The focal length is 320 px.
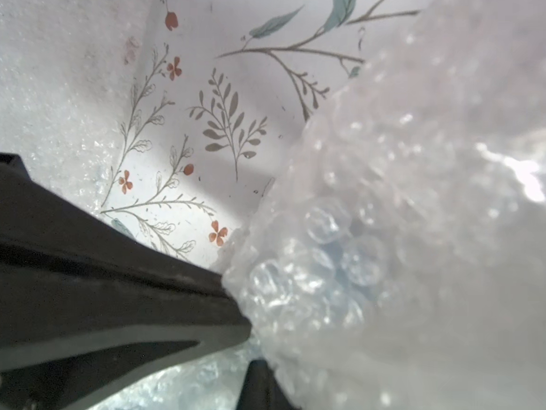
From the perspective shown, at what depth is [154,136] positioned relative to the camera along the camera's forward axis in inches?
7.51

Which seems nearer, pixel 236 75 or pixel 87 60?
pixel 236 75

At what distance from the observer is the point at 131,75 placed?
200mm

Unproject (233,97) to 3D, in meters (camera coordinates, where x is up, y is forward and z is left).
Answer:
(0.051, 0.159, 0.020)

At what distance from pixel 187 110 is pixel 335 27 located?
8.9 cm

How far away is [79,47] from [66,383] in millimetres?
228

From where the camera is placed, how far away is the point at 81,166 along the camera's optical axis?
0.758 ft

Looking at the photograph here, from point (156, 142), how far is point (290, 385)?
0.15m

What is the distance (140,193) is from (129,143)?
0.03 meters

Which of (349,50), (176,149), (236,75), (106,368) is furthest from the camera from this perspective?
(176,149)

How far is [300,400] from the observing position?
8.7 centimetres

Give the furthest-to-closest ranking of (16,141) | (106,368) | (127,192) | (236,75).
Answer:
(16,141) > (127,192) > (236,75) > (106,368)

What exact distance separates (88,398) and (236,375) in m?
0.04

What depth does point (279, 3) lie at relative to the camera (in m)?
0.14

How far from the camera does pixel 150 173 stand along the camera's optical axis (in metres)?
0.19

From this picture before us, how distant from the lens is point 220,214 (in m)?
0.17

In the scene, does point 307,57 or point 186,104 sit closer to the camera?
point 307,57

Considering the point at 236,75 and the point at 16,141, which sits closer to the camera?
the point at 236,75

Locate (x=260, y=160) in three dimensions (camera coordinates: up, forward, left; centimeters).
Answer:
(2.0, 15.1, 0.6)

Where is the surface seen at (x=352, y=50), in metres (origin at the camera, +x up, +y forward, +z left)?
(0.058, 0.128, -0.032)

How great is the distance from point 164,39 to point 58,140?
134 millimetres

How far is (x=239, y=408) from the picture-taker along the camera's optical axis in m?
0.07

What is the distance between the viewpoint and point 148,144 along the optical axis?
194mm
